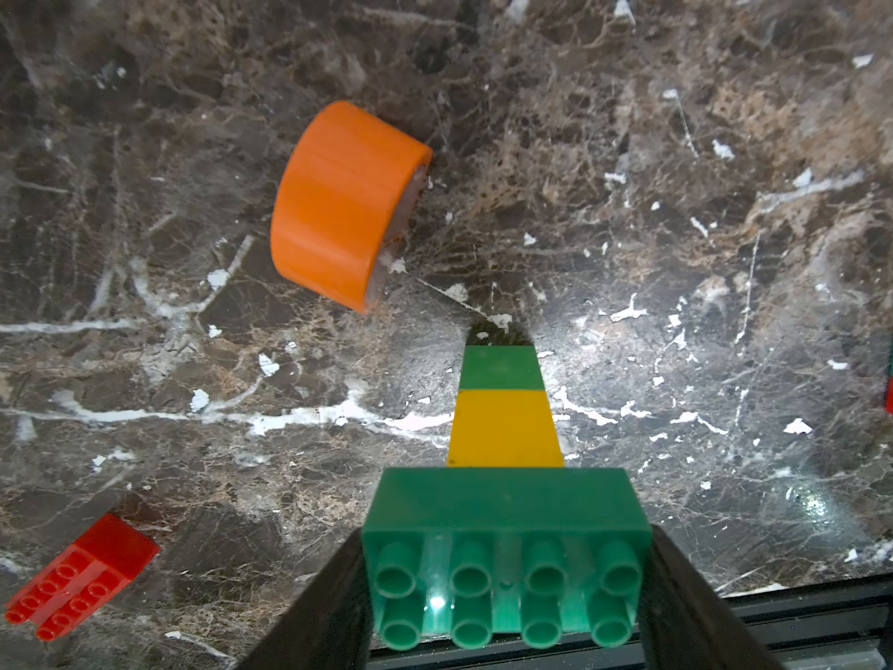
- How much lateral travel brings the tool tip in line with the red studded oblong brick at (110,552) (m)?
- left 0.197m
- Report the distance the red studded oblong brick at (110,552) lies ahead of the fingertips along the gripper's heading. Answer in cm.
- 5.9cm
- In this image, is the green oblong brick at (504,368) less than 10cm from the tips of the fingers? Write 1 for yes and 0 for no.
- 1
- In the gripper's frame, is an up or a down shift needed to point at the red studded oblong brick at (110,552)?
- down
